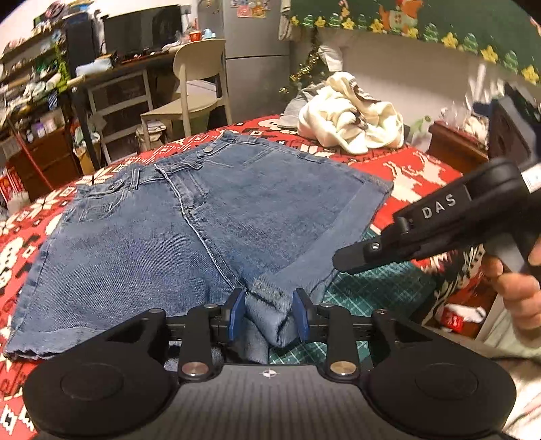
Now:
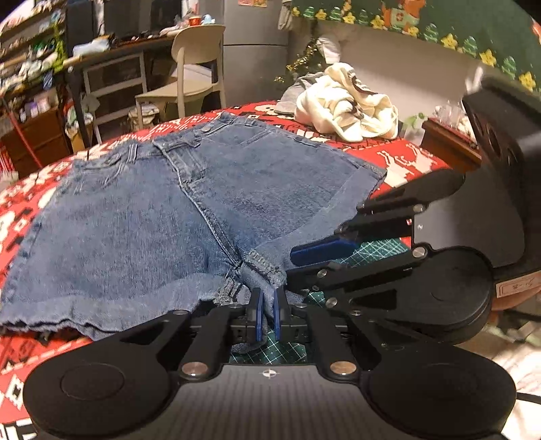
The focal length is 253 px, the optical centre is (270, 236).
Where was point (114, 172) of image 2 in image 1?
[117, 198]
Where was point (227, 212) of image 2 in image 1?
[229, 240]
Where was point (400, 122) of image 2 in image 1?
[406, 127]
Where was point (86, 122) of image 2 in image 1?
[94, 141]
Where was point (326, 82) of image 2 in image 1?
[328, 93]
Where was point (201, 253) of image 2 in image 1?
[202, 284]
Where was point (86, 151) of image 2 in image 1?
[91, 176]
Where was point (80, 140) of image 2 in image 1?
[88, 159]
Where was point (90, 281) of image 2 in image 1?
[96, 312]
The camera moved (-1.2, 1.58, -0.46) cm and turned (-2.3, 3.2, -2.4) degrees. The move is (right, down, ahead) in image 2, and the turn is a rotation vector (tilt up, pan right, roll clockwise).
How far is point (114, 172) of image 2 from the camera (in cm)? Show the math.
Same point in image 1: (117, 198)
Lens distortion: too large to triangulate
Estimated depth ≈ 31.1 cm
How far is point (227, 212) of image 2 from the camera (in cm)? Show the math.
Same point in image 1: (229, 240)
Lens distortion: small
With the camera's turn undone = (229, 240) rotated by (2.3, -3.2, 2.4) degrees = (214, 228)
Disparity in y = 228 - 212 = 16 px
Pixels from centre = 228 - 236 = -8 px
Depth = (focal length · move down - pixels from centre · move ahead) / disparity = (253 · 1.58 - (-8) · (-0.46)) / 16 = (399.74 - 3.68) / 16 = 396.06 / 16 = 24.8 cm
